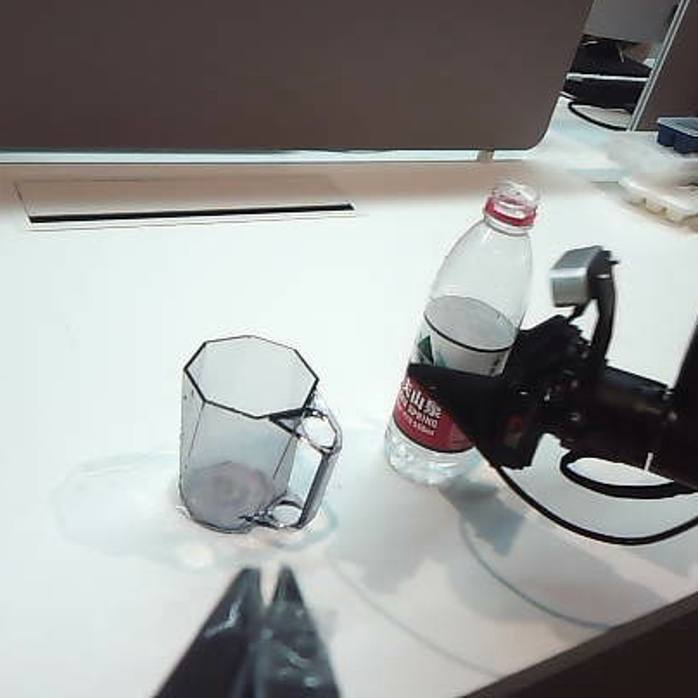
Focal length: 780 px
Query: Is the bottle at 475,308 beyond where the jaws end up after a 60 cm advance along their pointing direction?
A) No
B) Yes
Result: A)
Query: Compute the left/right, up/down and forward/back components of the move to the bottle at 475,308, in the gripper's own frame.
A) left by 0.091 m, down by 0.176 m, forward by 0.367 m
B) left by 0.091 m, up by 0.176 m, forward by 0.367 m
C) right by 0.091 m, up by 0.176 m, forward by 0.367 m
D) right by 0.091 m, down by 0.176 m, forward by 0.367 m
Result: D)
